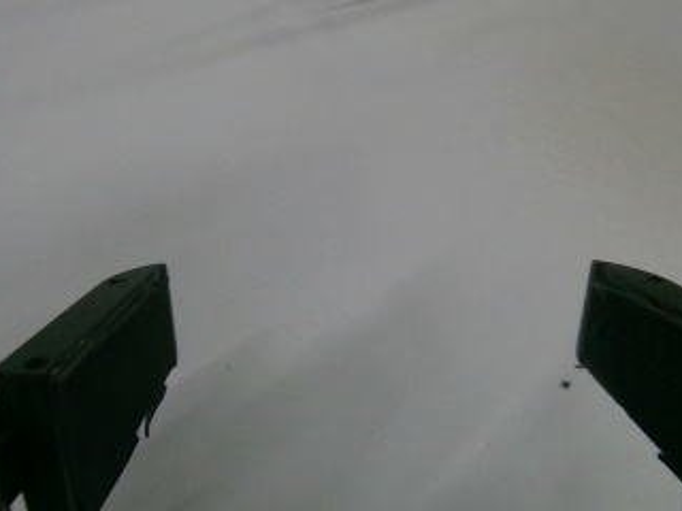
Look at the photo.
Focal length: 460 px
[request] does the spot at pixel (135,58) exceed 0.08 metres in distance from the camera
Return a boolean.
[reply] true
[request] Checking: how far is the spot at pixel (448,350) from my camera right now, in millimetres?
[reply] about 139 millimetres
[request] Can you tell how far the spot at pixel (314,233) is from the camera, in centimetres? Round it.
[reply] about 16 centimetres
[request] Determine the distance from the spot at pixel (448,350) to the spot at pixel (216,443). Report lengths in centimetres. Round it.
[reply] about 7 centimetres
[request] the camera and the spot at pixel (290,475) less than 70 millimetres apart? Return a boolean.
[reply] false
